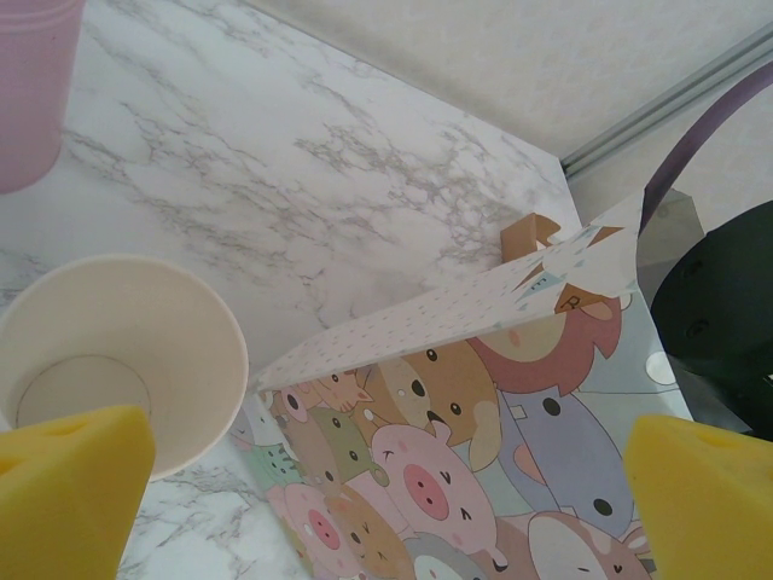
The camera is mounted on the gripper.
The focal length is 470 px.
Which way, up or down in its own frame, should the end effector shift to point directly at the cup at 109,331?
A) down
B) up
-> A)
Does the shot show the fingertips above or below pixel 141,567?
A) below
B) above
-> B)
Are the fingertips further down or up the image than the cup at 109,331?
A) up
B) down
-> B)
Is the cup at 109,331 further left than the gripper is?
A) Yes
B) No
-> A)
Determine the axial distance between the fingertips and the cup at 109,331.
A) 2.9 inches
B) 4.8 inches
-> B)
